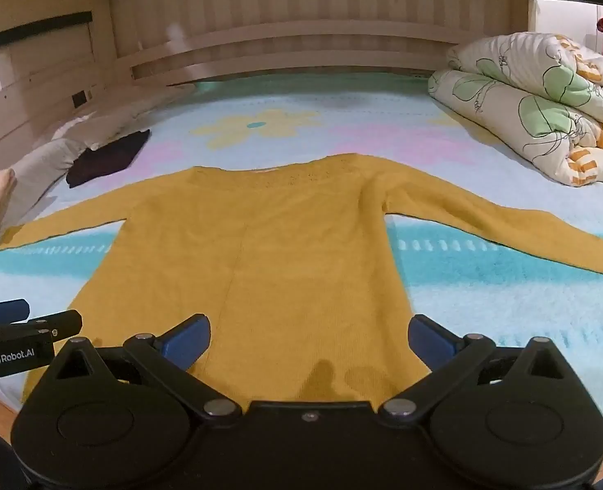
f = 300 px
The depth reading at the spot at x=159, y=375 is 0.068 metres.
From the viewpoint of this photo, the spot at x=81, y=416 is 0.044 metres away.
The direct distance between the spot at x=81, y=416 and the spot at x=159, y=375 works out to 0.026 metres.
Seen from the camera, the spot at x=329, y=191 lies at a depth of 0.411 metres.
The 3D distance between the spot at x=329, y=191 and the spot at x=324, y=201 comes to 0.025 metres.
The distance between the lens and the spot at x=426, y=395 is 0.059 metres.
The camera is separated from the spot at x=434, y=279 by 0.275 metres.
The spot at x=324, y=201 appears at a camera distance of 0.393 metres.
